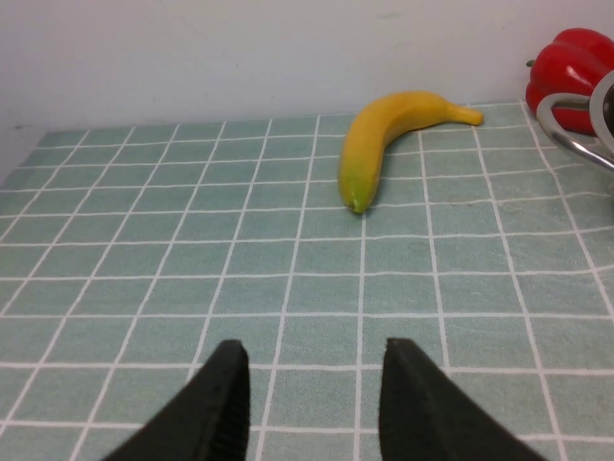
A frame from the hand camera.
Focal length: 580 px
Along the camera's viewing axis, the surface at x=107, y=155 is 564 mm out.
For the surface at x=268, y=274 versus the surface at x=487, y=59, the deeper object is the surface at x=487, y=59.
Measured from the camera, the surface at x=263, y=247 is 420 mm away.
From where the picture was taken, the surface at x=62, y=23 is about 553 mm away.
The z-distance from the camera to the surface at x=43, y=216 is 485 mm.
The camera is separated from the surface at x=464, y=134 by 519 mm.
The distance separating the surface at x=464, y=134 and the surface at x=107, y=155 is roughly 338 mm.
